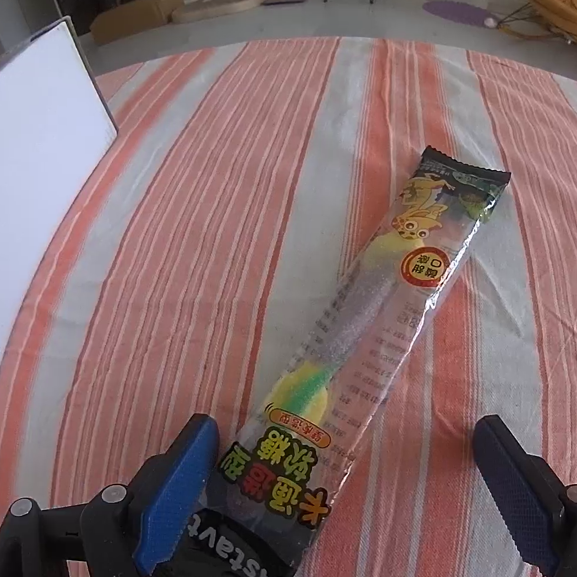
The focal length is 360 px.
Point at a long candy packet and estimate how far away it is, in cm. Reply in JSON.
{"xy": [271, 492], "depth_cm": 9.3}
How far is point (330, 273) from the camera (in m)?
0.14
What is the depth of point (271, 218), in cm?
15.3
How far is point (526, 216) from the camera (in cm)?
15.3
